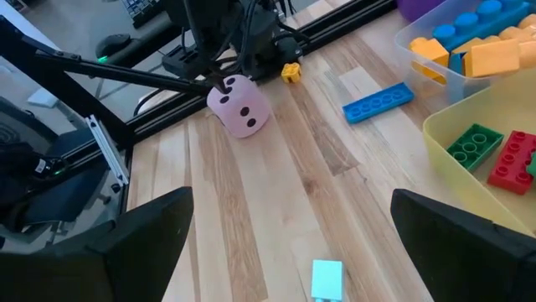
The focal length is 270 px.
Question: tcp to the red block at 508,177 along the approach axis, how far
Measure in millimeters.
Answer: 154 mm

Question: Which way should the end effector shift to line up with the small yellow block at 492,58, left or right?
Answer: right

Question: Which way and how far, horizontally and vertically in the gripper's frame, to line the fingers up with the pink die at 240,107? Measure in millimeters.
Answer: 56 mm to the left and 30 mm down

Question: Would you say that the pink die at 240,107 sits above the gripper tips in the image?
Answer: yes

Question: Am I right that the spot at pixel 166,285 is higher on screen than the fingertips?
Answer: no

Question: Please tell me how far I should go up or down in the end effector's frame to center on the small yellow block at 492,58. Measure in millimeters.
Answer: 49 mm up

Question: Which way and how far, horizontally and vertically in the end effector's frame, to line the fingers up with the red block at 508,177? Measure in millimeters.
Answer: 234 mm to the right and 65 mm down

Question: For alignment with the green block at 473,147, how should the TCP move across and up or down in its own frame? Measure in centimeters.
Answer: 22.1 cm to the right and 4.6 cm down

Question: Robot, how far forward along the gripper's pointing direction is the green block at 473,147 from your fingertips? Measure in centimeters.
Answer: 19.4 cm

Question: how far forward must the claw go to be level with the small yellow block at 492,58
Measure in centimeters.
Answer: 19.5 cm

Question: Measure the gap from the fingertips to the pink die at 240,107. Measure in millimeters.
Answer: 338 mm

